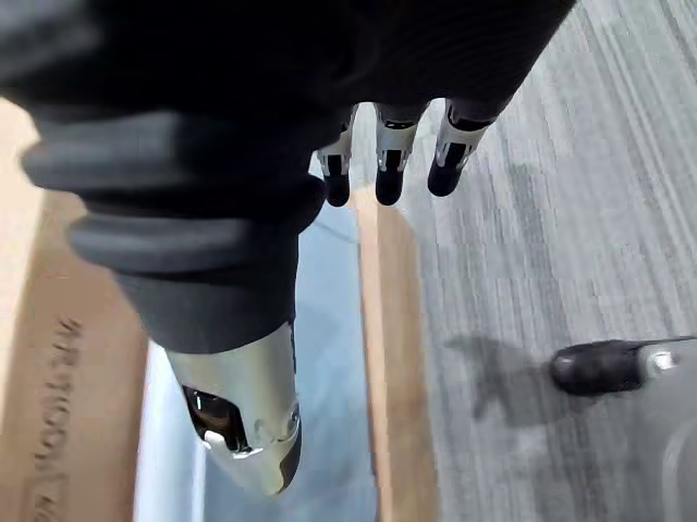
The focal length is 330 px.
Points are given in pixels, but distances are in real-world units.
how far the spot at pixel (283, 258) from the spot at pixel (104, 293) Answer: 0.152 meters
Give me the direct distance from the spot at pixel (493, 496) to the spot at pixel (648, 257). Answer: 0.432 meters
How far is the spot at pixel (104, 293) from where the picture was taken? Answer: 0.167 meters
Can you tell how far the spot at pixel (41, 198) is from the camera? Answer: 0.151 meters
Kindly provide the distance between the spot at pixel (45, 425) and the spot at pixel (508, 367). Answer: 0.576 meters
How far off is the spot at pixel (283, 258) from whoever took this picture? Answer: 0.061 meters
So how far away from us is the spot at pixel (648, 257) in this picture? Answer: 0.487 meters
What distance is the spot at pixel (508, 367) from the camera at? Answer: 0.541 meters
